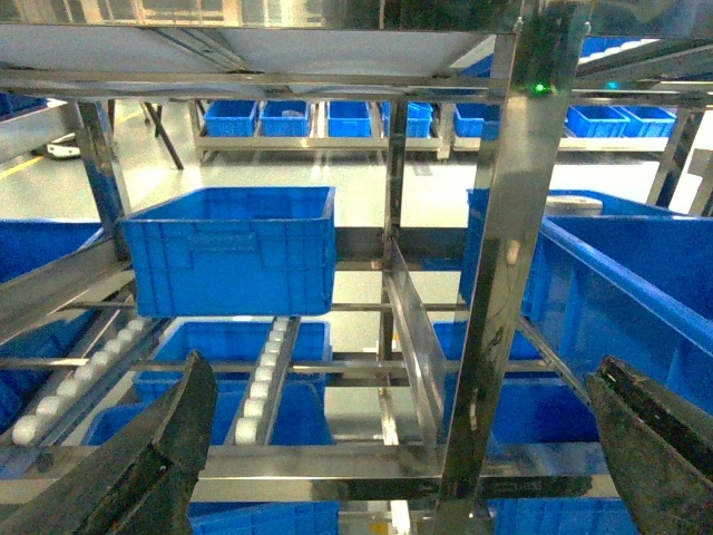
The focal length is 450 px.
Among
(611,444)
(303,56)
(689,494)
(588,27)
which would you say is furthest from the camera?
(303,56)

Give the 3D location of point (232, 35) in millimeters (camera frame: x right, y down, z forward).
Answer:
(-88, -158, 289)

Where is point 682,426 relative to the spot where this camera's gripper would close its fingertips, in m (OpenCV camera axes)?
(0.045, 0.003, -0.024)

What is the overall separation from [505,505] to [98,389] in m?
0.655

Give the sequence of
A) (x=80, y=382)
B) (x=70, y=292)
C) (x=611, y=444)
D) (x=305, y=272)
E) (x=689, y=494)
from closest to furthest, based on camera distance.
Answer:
(x=689, y=494), (x=611, y=444), (x=80, y=382), (x=305, y=272), (x=70, y=292)

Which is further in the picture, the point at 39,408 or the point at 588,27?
the point at 39,408

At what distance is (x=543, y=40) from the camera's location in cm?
23.8

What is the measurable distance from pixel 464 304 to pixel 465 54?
197 millimetres

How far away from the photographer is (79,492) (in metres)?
0.067

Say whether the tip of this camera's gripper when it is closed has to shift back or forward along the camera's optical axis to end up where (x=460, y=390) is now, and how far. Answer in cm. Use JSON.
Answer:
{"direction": "forward", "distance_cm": 26.9}

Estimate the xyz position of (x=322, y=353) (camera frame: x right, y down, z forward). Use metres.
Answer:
(-0.125, 0.212, 1.245)

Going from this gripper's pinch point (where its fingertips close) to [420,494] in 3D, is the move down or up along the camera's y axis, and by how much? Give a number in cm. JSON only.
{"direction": "down", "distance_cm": 19.2}

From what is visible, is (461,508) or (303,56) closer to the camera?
(303,56)

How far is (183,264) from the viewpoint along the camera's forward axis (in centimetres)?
69.6

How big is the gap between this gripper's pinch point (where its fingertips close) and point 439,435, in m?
0.415

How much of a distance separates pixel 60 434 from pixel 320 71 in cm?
49.5

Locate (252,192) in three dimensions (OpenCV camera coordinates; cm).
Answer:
(-27.9, -20.7, 108.4)

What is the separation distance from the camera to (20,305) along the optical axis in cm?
77.3

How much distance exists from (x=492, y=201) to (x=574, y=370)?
385 mm

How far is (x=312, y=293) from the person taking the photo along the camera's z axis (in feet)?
2.390

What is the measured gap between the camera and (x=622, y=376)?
8.8cm

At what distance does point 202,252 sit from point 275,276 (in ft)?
0.386

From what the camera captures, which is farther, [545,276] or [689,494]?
[545,276]

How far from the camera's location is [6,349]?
819mm

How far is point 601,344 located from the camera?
50.9cm

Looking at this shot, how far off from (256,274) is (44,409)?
321 mm

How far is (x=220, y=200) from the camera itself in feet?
3.560
